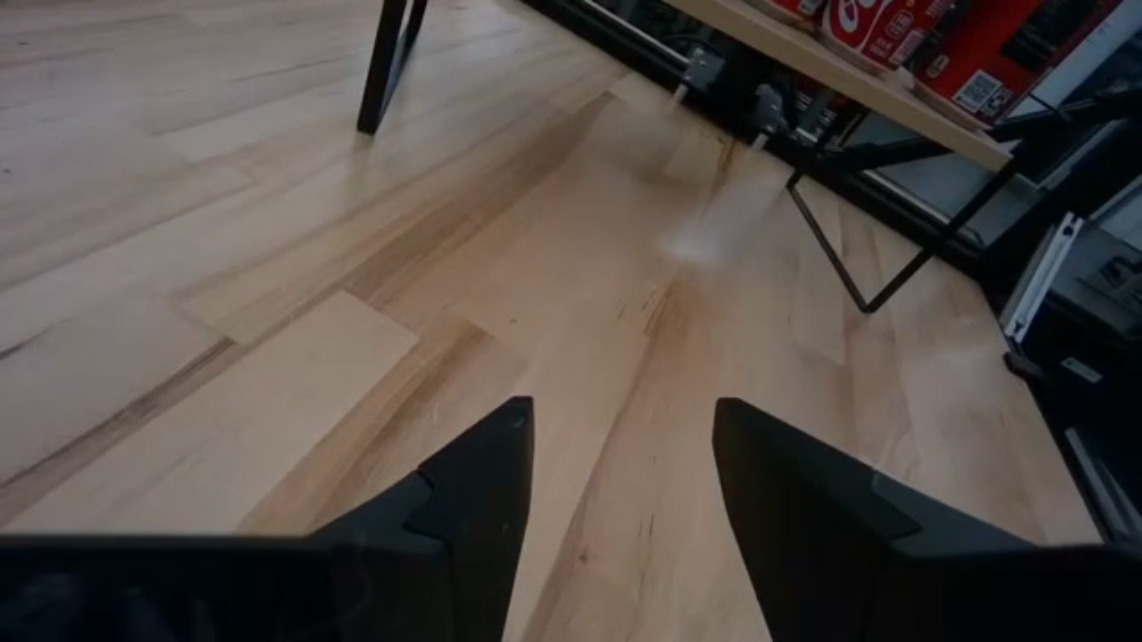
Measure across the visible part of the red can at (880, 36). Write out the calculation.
Actual size ≈ 6.1 cm
Edges: (821, 36), (926, 36)
Size in pixels = 926 − 821 = 105 px
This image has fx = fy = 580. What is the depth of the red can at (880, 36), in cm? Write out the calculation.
Depth = focal length × actual size / size in pixels = 580 × 6.1 / 105 = 33.7 cm
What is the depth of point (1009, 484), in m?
0.382
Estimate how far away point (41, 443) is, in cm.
16.5
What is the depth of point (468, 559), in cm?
6.4
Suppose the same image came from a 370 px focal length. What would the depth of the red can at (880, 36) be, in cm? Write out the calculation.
Depth = focal length × actual size / size in pixels = 370 × 6.1 / 105 = 21.5 cm
